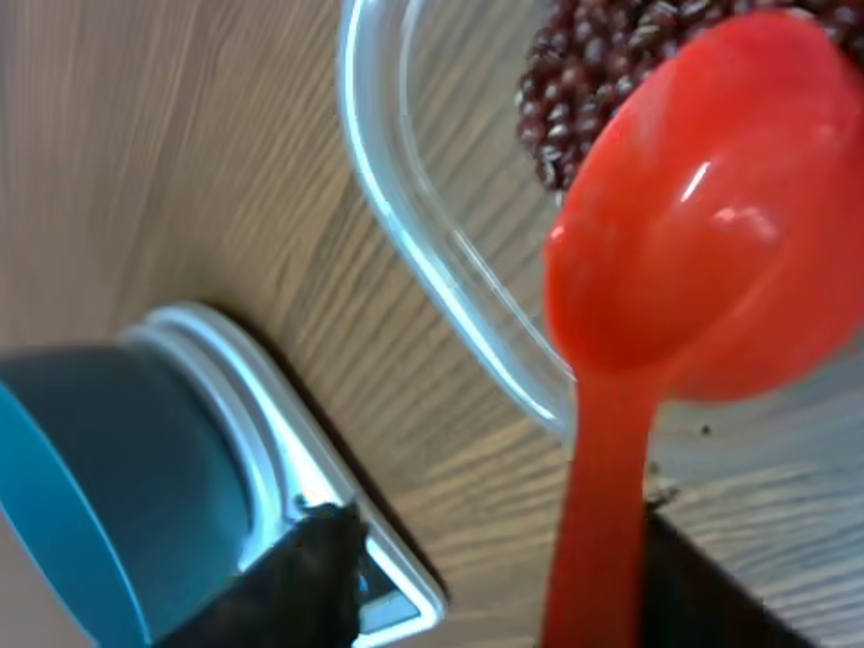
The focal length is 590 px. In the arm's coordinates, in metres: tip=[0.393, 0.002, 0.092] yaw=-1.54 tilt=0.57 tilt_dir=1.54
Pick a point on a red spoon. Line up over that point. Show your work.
Red spoon: at (738, 200)
Where the gripper would land: (686, 328)
Offset right in the picture: about 0.022 m
Offset up in the picture: about 0.051 m
Picture right, in the arm's axes = (cos(yaw), sin(yaw)) = (cos(-1.54), sin(-1.54)) = (0.031, -1.000)
Picture up, in the arm's axes = (-sin(yaw), cos(yaw)) = (1.000, 0.031)
Move = offset right * picture right + offset up * picture up = 0.022 * (0.031, -1.000) + 0.051 * (1.000, 0.031) = (0.052, -0.020) m
Goal = tip + move = (0.393, 0.002) + (0.052, -0.020) = (0.445, -0.018) m
Length of the move = sqrt(0.052^2 + (-0.020)^2) = 0.056 m
Lined up already (within 0.02 m)? 0.056 >= 0.02, so no
